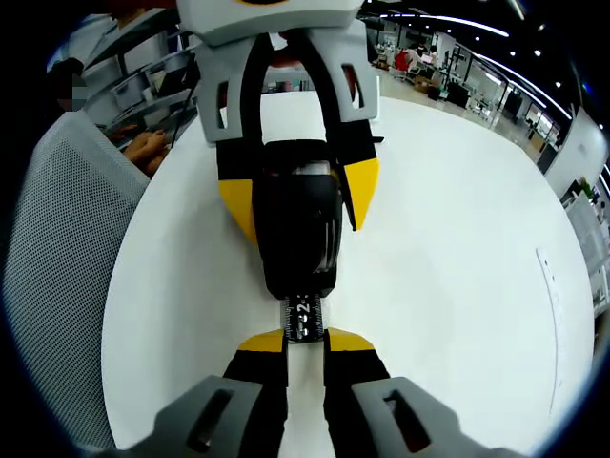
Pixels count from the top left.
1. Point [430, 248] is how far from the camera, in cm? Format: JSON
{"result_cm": 15.9}
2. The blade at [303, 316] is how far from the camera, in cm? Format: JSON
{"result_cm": 12.0}
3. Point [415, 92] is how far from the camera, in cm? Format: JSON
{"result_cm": 284.6}
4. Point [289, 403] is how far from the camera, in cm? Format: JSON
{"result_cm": 9.7}
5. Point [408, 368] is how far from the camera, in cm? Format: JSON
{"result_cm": 10.6}
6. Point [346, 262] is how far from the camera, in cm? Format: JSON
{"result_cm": 15.3}
